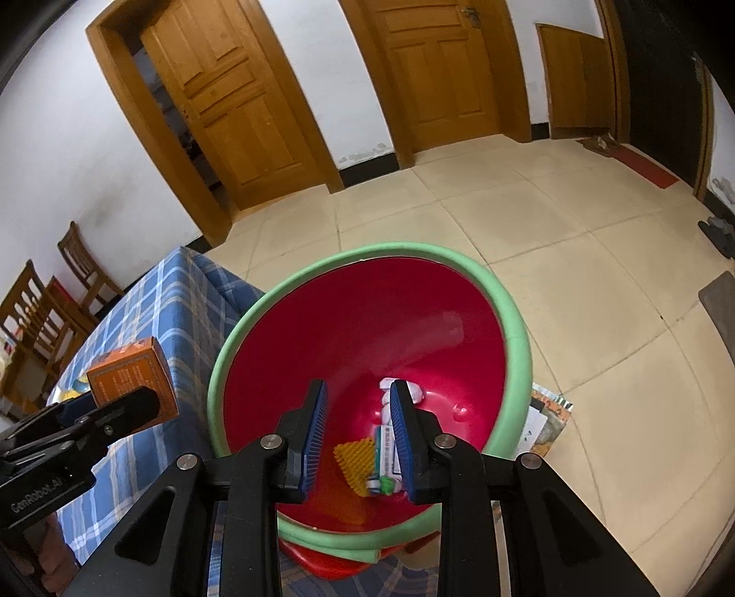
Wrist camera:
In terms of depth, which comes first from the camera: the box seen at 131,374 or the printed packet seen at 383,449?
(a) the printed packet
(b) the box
(b)

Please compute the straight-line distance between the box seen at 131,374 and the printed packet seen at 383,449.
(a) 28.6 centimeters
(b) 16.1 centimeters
(a)

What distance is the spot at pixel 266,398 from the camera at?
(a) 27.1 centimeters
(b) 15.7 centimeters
(a)

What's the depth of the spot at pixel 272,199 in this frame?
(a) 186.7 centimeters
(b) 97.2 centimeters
(a)

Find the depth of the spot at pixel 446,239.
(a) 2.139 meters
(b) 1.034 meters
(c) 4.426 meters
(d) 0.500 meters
(b)

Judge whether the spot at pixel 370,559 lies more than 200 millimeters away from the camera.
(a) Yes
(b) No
(b)

